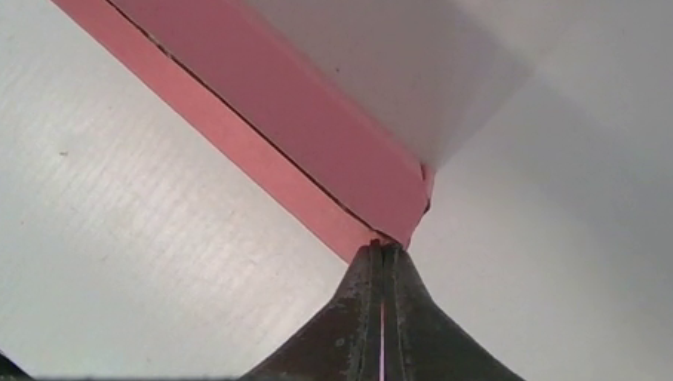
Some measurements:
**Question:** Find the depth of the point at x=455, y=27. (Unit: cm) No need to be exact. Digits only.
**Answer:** 22

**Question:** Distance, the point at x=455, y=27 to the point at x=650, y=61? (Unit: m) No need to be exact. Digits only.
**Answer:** 0.07

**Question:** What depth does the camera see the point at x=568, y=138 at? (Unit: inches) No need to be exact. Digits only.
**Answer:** 9

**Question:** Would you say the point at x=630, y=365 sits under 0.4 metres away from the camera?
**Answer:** Yes

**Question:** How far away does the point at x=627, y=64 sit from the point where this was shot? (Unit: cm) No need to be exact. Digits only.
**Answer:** 22

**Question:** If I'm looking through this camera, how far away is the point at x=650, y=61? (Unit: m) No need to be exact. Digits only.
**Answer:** 0.21

